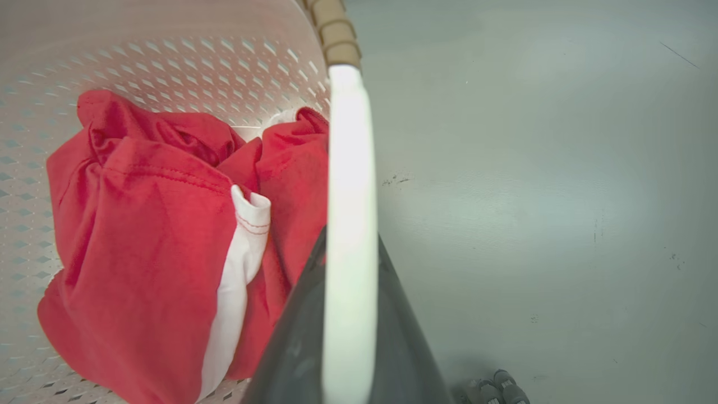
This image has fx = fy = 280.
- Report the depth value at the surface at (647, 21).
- 26.4cm or so.
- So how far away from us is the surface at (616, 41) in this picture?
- 27.1cm.
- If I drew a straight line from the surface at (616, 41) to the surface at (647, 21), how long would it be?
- 3.8cm or so.
